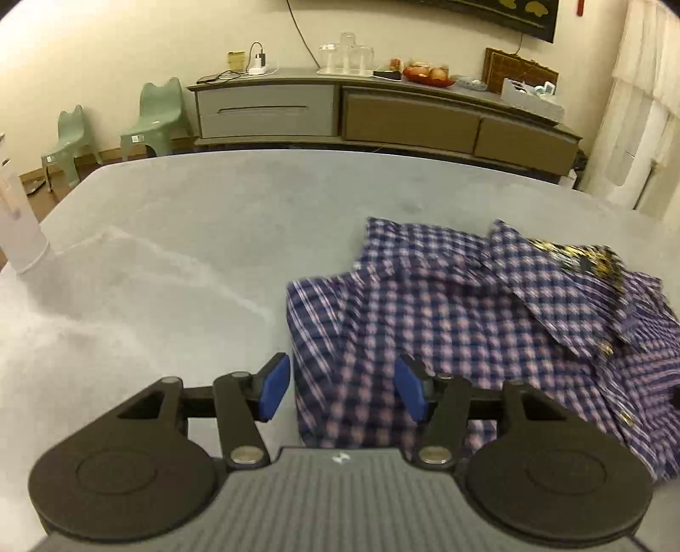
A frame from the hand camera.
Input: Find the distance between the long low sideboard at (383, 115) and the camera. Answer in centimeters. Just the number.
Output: 109.9
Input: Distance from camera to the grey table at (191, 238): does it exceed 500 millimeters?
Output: no
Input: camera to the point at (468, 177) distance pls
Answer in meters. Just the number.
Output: 0.398
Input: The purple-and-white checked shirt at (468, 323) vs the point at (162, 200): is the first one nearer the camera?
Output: yes
